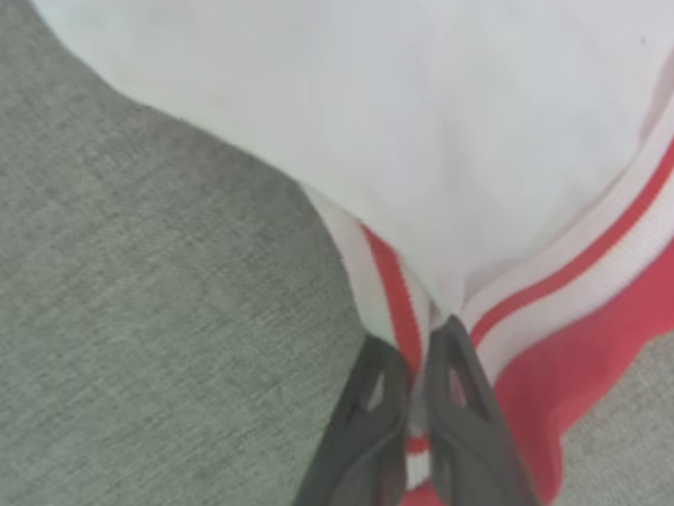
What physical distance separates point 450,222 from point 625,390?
0.211ft

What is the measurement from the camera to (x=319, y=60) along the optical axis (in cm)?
11.2

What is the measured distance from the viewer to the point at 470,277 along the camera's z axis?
0.117m

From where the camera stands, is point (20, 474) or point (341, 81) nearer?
point (341, 81)

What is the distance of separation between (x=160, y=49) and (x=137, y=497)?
9.3cm

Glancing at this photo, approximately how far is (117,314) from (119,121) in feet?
0.125

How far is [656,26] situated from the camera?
11.0 centimetres

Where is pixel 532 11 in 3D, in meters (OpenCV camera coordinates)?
(0.037, -0.046, 0.107)

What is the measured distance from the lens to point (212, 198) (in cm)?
12.2

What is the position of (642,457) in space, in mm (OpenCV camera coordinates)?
(78, 53, 136)

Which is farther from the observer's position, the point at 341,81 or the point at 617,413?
the point at 617,413

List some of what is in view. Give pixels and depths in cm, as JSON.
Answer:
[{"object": "white sleeve", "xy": [400, 57], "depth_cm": 11.0}]

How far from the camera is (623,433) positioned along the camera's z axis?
0.439 ft

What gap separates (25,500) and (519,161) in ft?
0.417

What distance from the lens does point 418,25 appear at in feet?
0.356

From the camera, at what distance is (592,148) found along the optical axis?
112mm

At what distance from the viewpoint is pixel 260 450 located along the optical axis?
0.131 m
